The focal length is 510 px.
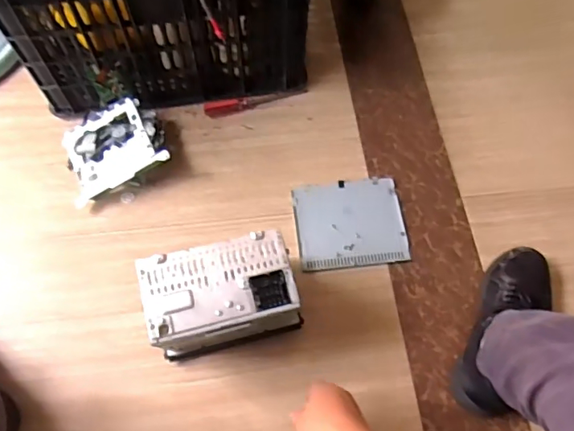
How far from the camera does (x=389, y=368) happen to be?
74.6 centimetres

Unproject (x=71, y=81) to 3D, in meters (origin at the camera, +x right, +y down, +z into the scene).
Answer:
(-0.390, -0.243, 0.921)

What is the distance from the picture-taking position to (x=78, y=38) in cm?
83.7

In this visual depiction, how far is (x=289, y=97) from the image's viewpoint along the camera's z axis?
39.39 inches

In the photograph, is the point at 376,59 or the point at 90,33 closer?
the point at 90,33

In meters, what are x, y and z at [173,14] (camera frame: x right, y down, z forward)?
(-0.181, -0.320, 0.810)

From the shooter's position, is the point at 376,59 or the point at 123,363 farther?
the point at 376,59

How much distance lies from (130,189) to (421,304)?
0.529 m

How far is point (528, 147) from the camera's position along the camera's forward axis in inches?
36.25

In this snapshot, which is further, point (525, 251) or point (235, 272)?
point (525, 251)

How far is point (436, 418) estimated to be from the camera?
71.7 cm

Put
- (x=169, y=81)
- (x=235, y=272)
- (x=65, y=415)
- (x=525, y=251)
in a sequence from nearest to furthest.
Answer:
1. (x=235, y=272)
2. (x=65, y=415)
3. (x=525, y=251)
4. (x=169, y=81)

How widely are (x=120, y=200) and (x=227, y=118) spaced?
0.254 m

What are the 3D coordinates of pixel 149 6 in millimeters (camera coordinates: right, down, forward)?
(-214, -324, 788)

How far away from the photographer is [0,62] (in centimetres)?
105.5

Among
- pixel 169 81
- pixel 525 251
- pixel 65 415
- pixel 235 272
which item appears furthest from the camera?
pixel 169 81

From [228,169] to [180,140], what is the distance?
0.112 meters

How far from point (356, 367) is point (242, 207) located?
1.077 ft

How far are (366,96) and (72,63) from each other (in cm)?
53.5

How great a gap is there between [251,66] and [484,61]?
469mm

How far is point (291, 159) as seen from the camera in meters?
0.926

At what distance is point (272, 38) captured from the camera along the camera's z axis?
901mm

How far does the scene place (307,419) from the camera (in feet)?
1.812
